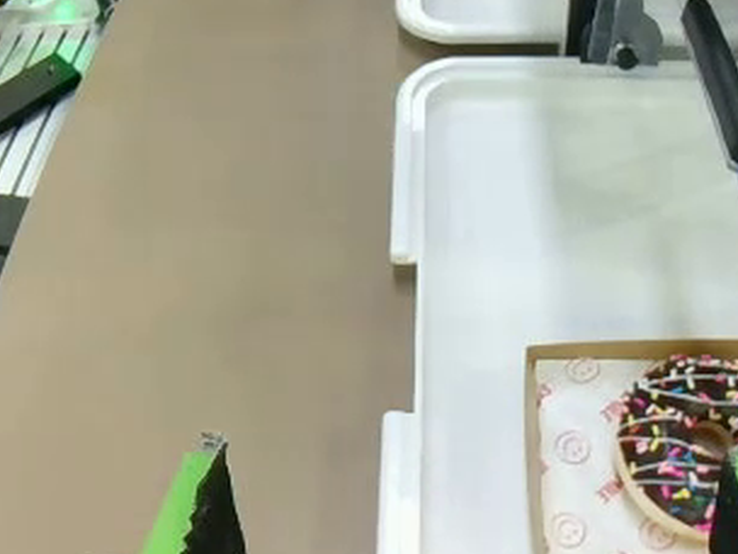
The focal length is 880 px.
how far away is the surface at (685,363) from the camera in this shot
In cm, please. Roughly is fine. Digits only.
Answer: 41
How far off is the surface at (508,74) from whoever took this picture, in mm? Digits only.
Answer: 584
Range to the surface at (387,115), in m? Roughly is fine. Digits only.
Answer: 0.60
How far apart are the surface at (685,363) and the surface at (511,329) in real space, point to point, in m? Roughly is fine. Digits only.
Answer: 0.10
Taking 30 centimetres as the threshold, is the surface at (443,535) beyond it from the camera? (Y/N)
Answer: Y.
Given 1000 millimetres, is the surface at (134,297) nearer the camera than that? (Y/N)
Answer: Y.
